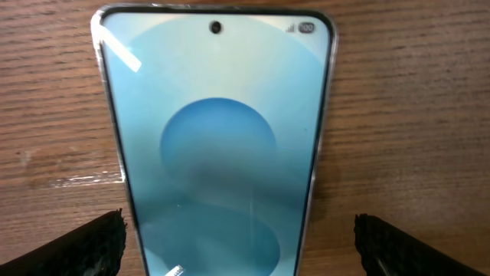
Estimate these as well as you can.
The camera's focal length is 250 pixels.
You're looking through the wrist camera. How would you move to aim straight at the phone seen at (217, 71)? left by 0.8 centimeters; up by 5.7 centimeters
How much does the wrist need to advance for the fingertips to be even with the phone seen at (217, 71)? around 0.7 centimeters
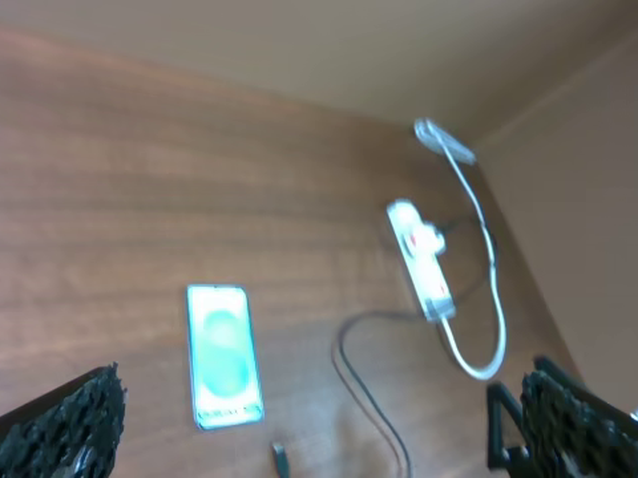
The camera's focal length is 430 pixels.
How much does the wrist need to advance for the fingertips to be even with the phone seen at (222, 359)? around 27.9 centimeters
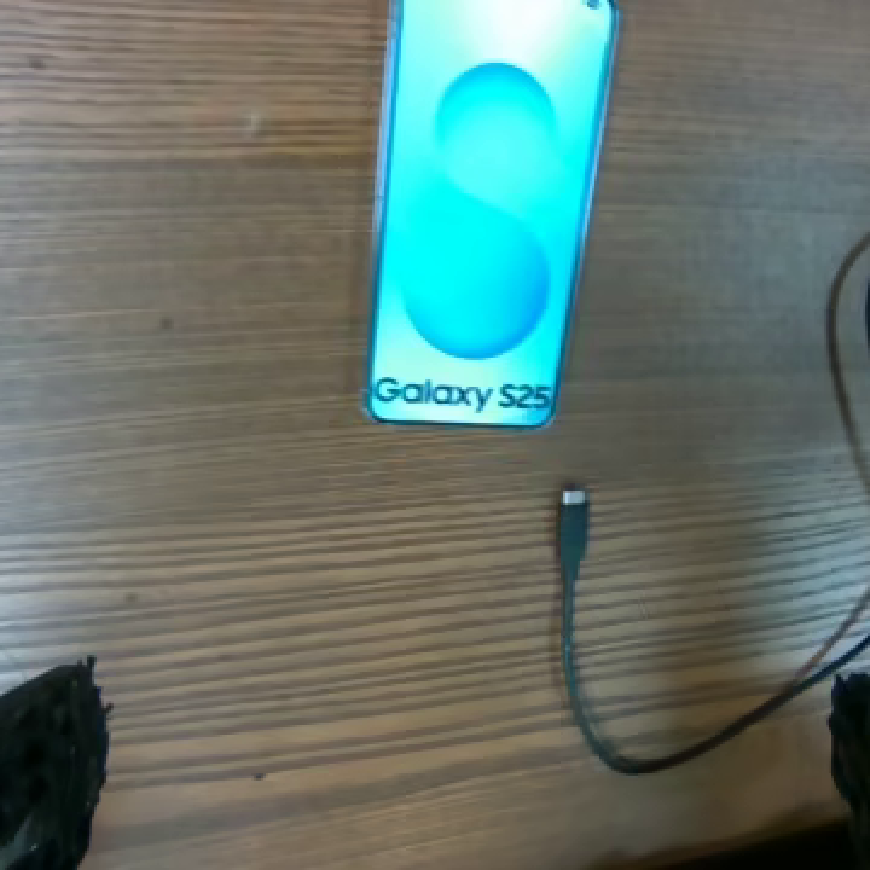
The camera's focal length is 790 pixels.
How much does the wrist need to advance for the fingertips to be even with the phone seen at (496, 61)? around 19.7 centimeters
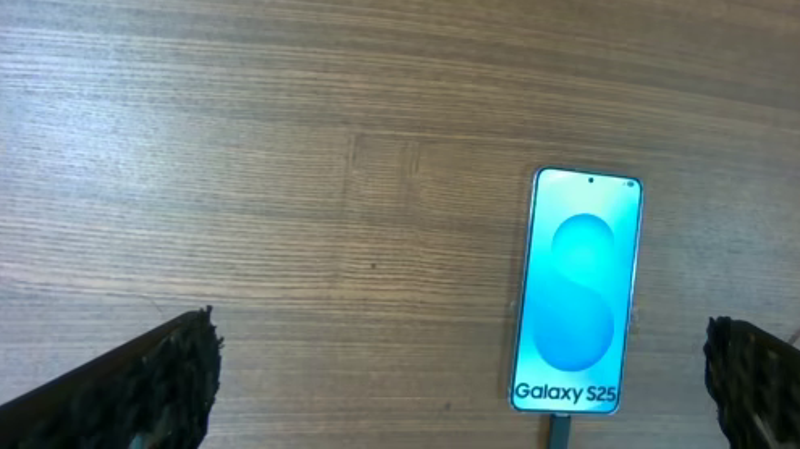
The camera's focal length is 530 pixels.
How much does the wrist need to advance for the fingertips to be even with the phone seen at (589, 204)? around 20.3 centimeters
